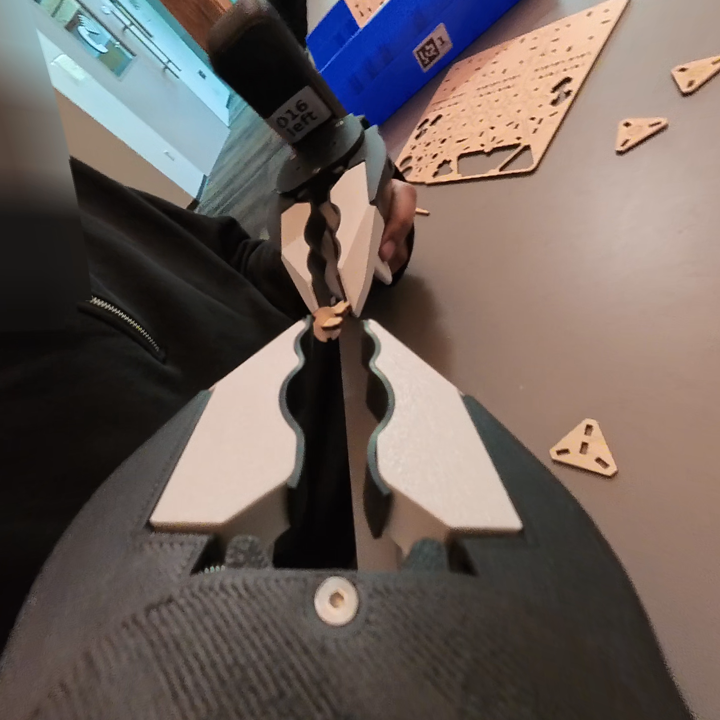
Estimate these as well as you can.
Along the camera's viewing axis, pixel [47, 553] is 19.1 cm out.
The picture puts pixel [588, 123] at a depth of 28.8 cm.
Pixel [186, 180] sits 380.9 cm from the camera.
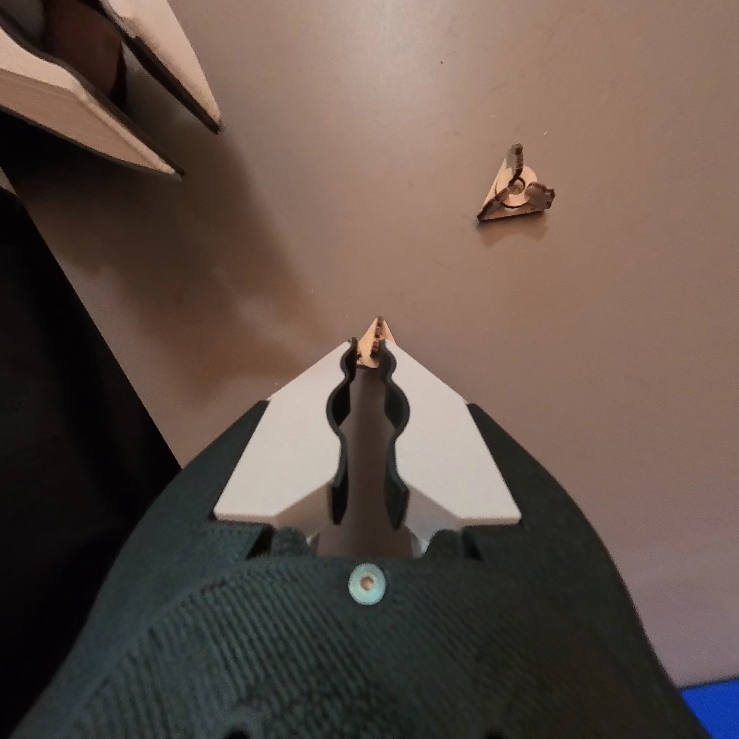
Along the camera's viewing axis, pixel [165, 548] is 5.8 cm out.
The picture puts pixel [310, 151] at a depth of 16.3 cm.
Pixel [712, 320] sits 14.3 cm from the camera.
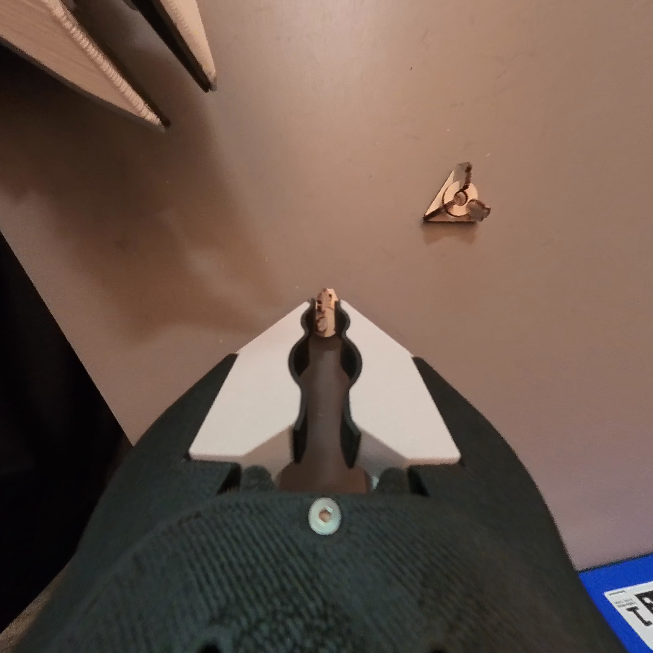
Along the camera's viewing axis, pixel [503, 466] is 6.2 cm out.
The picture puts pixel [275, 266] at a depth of 16.3 cm.
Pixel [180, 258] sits 16.3 cm from the camera.
